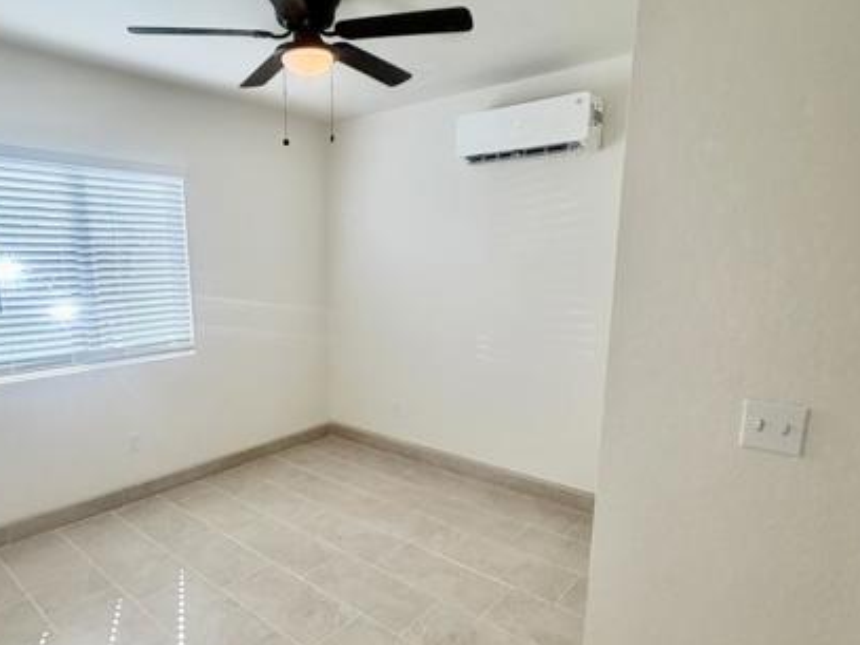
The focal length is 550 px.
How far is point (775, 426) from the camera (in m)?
1.226
